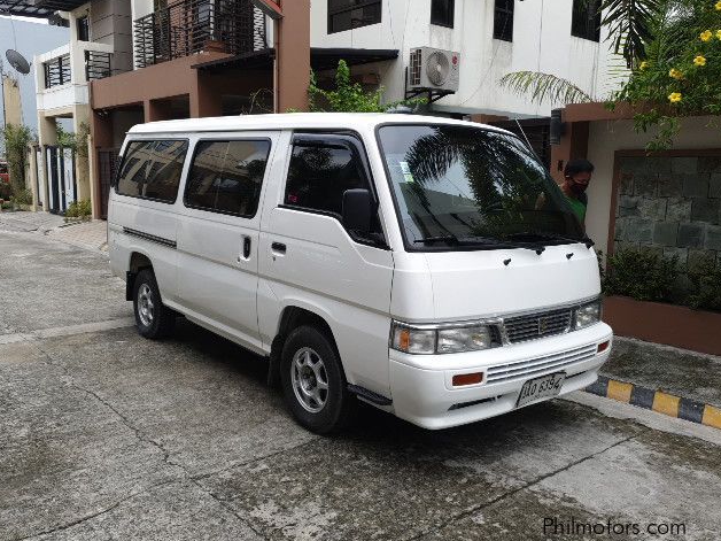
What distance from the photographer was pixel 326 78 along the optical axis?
43.6ft

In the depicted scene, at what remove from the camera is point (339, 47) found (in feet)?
40.8

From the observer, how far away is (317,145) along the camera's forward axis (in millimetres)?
4416

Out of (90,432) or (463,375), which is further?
(90,432)

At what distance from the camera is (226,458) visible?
13.3 ft

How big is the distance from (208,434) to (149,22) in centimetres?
1445

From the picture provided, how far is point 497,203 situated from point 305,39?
6.24m

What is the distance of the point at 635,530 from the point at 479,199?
6.65ft

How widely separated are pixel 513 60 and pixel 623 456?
11.2 metres

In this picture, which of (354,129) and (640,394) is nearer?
(354,129)

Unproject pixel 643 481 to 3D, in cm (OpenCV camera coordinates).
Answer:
(165, 123, 391)

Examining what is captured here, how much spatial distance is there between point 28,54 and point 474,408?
38829 mm

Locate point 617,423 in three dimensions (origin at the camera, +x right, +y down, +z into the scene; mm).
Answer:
(1845, 1098, 4832)

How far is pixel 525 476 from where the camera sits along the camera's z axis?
392cm

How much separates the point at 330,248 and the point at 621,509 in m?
2.17

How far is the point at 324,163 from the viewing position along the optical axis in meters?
4.35

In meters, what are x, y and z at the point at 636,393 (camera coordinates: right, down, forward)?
(2.17, 0.96, 5.28)

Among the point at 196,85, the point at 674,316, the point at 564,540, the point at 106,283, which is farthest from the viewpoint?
the point at 196,85

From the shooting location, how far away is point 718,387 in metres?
5.39

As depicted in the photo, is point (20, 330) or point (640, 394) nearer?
point (640, 394)

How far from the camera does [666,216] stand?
22.8 feet

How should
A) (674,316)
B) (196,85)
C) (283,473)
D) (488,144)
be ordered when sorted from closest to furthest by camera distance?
(283,473) < (488,144) < (674,316) < (196,85)

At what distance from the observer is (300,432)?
4.46 m
